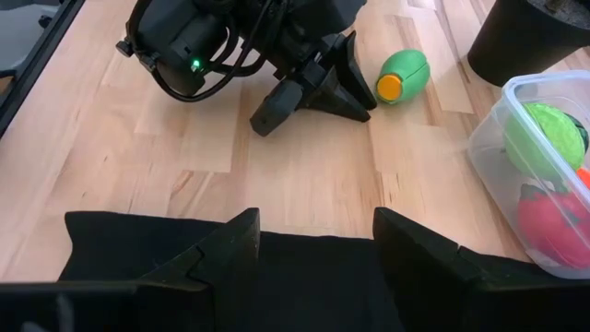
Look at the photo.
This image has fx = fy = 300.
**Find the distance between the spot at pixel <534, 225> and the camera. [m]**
Roughly 0.253 m.

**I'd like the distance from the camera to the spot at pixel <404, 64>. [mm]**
Maybe 315 mm.

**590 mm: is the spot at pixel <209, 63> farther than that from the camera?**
No.

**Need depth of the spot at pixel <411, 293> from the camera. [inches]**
It's 3.2 in away.

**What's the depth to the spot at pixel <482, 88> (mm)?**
It's about 378 mm away.

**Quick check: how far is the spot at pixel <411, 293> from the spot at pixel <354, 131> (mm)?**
Roughly 243 mm.

